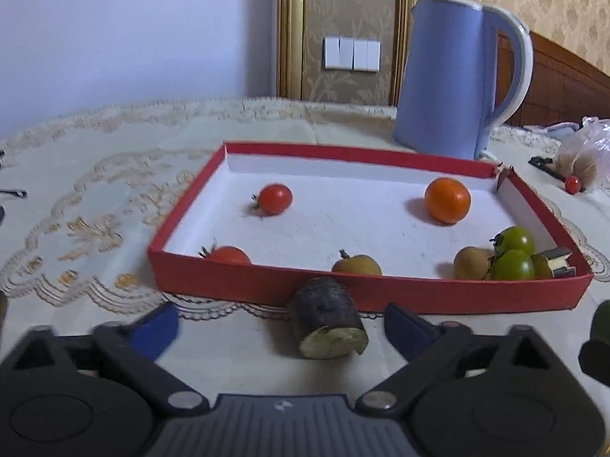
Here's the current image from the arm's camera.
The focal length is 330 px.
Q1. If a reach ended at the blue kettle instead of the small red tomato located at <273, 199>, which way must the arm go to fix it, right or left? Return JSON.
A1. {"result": "left"}

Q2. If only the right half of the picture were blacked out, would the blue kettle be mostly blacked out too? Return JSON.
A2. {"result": "yes"}

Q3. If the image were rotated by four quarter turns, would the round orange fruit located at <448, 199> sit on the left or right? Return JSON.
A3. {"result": "right"}

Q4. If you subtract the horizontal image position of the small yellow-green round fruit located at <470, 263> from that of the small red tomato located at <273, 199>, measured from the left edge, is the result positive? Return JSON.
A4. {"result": "no"}

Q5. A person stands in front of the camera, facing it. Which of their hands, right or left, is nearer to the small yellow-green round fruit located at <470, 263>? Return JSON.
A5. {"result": "left"}

